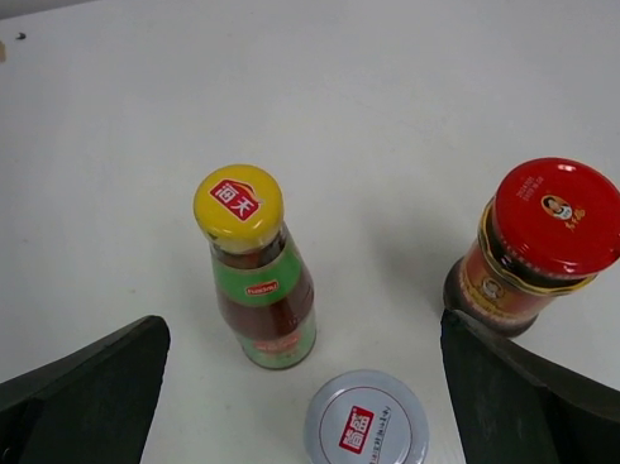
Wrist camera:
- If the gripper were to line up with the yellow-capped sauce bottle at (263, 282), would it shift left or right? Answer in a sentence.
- Compared with the jaws, the yellow-capped sauce bottle at (263, 282) is off to the left.
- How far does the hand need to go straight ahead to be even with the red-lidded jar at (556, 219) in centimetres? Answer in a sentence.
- Only counting the approach direction, the red-lidded jar at (556, 219) is forward of the fingertip plane by 8.7 centimeters.
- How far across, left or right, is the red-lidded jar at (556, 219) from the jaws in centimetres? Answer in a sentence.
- Compared with the fingertips, the red-lidded jar at (556, 219) sits off to the side by 11.8 centimeters to the right.
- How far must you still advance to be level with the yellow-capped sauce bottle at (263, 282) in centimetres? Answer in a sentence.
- Ignoring sideways offset, the yellow-capped sauce bottle at (263, 282) is ahead of the fingertips along the tool axis by 5.0 centimeters.
